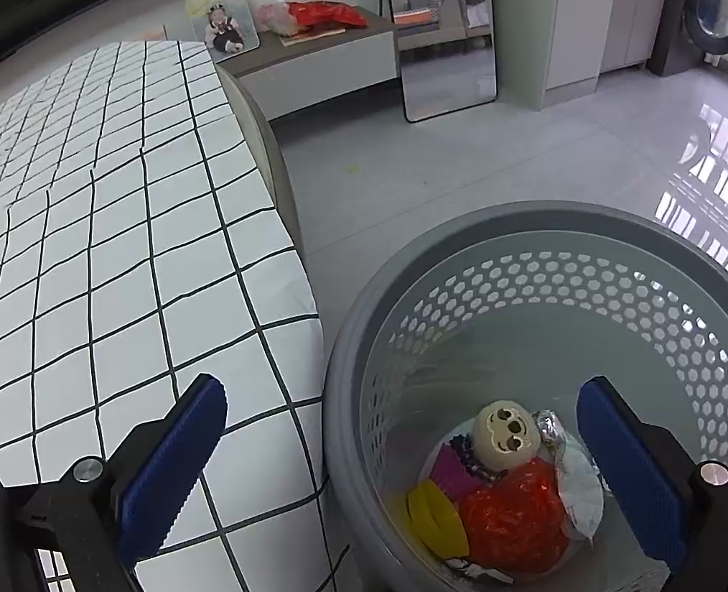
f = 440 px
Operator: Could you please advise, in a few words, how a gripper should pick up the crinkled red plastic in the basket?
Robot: Pinch a raised fold gently.
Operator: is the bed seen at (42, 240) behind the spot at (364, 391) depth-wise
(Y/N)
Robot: Y.
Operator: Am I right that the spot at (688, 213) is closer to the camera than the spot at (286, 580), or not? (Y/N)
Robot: N.
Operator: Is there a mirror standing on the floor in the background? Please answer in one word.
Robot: Yes
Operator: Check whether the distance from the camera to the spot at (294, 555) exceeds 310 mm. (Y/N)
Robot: N.
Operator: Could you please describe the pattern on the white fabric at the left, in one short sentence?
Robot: The white fabric has a grid of thin black lines.
